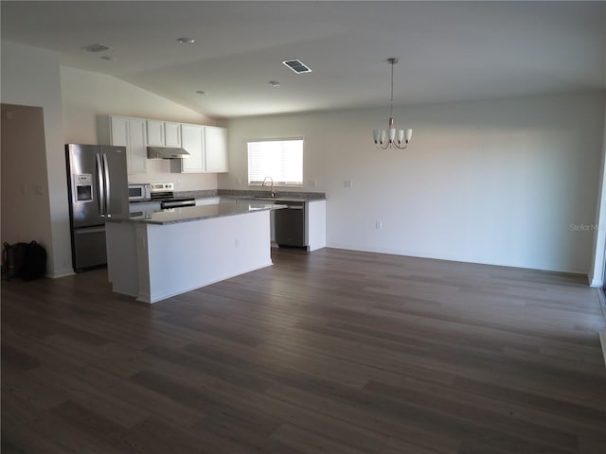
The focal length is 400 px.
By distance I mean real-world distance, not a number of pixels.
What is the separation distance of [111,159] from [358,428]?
521cm

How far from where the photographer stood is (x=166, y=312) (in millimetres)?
4172

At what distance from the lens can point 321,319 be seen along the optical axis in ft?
13.1

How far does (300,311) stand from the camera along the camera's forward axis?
4.20m

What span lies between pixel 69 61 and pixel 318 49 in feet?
11.7

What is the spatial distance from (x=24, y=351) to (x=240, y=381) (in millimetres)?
1869

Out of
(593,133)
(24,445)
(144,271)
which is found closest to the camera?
(24,445)

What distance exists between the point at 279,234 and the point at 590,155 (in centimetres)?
496

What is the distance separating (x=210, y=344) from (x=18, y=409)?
1.35 m

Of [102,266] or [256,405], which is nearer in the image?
[256,405]

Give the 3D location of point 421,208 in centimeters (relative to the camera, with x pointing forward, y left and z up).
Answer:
(675, -198, 31)

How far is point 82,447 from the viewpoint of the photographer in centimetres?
214

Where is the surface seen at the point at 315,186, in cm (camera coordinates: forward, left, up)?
(784, -25, 78)

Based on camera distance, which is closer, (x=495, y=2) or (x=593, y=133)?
(x=495, y=2)

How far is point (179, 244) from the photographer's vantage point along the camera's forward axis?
4715 mm

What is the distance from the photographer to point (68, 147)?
5.46 meters

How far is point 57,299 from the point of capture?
4.58 m

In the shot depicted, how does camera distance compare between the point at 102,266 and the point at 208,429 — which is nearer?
the point at 208,429

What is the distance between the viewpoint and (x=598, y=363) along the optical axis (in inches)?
121

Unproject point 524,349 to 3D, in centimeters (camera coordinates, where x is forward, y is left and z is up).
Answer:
(333, -182, -101)

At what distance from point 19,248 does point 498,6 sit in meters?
6.15

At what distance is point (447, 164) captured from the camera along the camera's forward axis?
6.47 metres

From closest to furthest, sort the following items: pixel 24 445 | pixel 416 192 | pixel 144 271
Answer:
pixel 24 445 → pixel 144 271 → pixel 416 192
